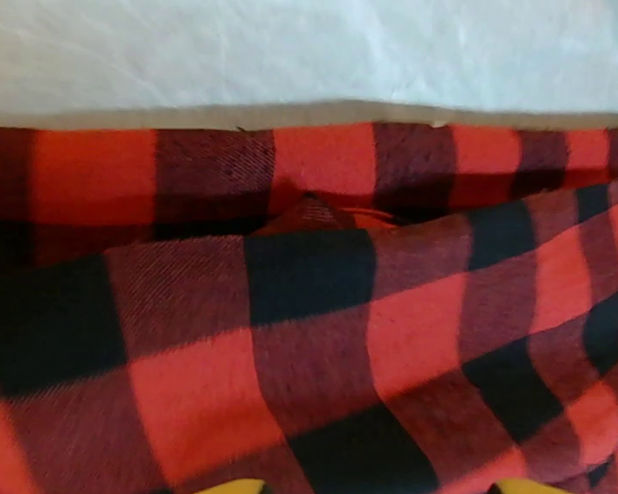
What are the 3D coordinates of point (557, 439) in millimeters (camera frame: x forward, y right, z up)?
(211, 99, -81)

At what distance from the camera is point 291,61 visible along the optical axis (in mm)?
207

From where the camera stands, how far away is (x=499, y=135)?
229 millimetres

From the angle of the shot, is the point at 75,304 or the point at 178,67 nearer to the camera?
the point at 75,304

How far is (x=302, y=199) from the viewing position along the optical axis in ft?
0.61

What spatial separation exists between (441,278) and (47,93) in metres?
0.15

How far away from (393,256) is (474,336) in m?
0.06

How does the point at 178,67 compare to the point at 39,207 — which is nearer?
the point at 39,207

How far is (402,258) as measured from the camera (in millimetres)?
188

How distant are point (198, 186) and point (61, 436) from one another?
8.4 cm

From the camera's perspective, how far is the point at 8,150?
147 mm

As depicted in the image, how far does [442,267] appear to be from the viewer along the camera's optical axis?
0.20 metres

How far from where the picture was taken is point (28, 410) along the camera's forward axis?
0.428 ft

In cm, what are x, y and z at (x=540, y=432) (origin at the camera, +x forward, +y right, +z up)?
(20.9, 9.0, -7.6)

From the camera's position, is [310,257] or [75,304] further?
[310,257]

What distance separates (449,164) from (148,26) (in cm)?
12.3

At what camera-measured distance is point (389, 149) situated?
204 millimetres

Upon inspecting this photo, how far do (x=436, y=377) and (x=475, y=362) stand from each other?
0.02m

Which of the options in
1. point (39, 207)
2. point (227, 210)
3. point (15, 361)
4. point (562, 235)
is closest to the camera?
point (15, 361)

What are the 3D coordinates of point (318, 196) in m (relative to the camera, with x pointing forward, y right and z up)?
(0.189, 0.003, 0.016)

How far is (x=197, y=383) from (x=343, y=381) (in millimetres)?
51

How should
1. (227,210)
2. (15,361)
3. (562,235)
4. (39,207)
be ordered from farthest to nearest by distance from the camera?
1. (562,235)
2. (227,210)
3. (39,207)
4. (15,361)

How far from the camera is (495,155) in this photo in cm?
22.8
